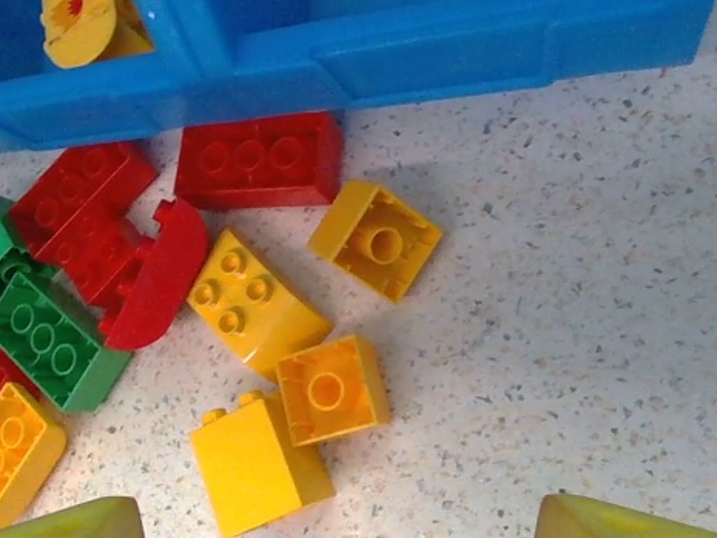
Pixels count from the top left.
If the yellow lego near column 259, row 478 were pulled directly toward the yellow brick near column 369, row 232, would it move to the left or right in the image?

right

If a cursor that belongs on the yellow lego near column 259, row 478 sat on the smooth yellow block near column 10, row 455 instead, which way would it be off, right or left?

left

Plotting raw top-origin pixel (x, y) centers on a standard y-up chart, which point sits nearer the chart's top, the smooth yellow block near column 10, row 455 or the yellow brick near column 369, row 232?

the smooth yellow block

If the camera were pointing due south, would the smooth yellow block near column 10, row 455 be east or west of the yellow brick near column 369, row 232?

east

